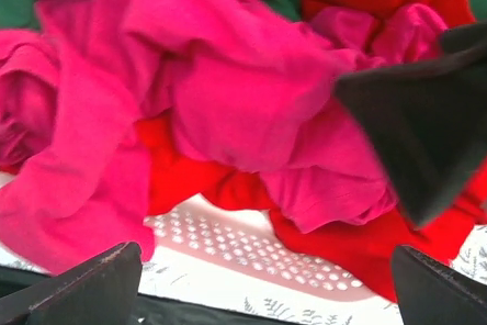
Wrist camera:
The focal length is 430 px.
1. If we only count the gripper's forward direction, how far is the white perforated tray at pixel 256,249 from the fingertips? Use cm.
10.3
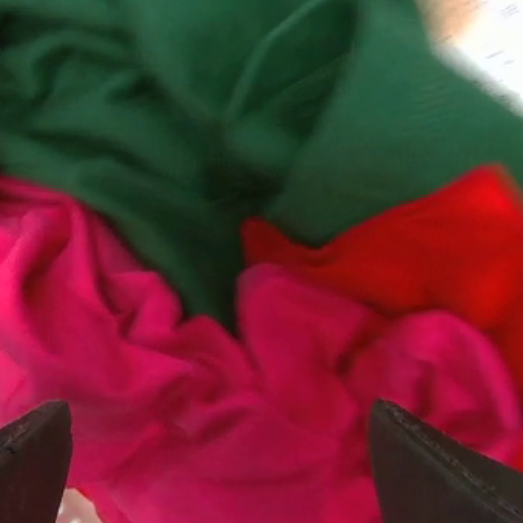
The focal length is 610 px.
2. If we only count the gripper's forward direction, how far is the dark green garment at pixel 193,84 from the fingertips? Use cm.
7.2
